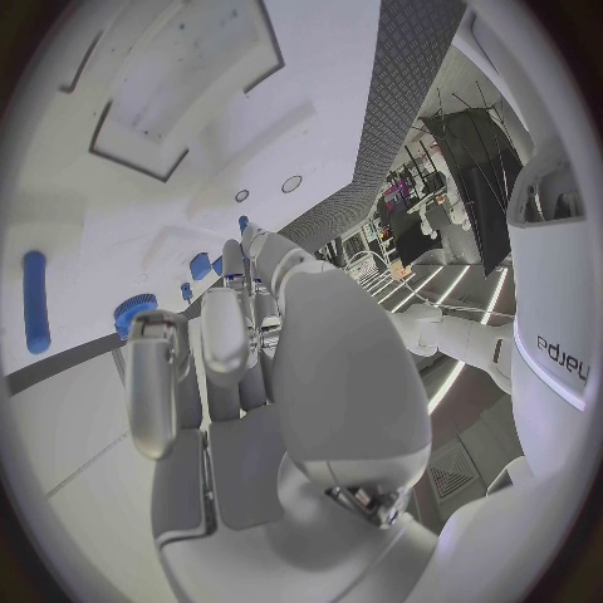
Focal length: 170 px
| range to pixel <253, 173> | 11.5 cm |
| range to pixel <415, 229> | 236.1 cm |
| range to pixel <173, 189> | 8.4 cm |
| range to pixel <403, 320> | 39.3 cm |
